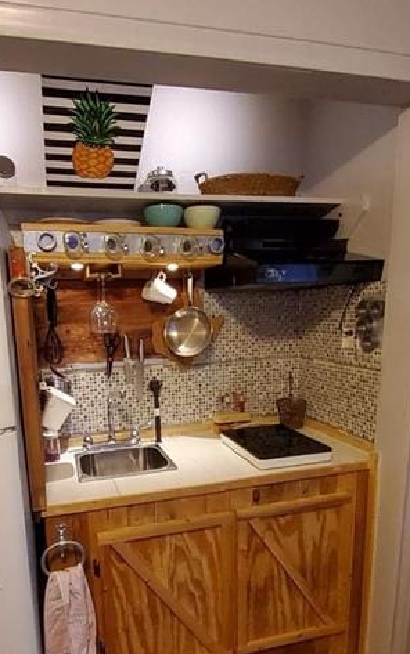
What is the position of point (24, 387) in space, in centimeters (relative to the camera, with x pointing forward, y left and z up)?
(120, 54, -19)

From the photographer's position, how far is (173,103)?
76.5 inches

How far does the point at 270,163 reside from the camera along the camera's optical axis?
2226mm

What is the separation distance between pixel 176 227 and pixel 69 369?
77 cm

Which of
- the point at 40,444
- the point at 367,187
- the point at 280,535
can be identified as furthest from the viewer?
the point at 367,187

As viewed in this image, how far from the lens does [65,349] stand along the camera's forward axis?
1833 mm

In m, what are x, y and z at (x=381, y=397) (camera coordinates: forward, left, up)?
(1.68, -0.67, -0.29)

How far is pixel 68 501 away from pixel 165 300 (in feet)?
3.08

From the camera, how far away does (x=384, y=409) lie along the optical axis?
5.44 feet

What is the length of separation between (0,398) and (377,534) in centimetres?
151

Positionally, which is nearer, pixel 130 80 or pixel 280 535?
pixel 130 80

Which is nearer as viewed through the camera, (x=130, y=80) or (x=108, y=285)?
(x=130, y=80)

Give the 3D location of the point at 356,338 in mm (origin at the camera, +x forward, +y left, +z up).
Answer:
(1891, -635, -66)

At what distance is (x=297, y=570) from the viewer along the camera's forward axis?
1.59 m

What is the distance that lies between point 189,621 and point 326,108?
2249mm

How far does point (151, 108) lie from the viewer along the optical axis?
6.25 feet

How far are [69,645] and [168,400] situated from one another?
1070 millimetres

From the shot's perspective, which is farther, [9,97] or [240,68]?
[9,97]

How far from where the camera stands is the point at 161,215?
1.67 meters

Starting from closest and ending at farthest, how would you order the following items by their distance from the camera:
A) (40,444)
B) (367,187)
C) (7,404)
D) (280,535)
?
(7,404)
(40,444)
(280,535)
(367,187)

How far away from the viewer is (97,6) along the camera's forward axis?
1.09 m

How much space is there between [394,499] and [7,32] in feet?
6.06

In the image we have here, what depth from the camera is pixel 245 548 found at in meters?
1.50
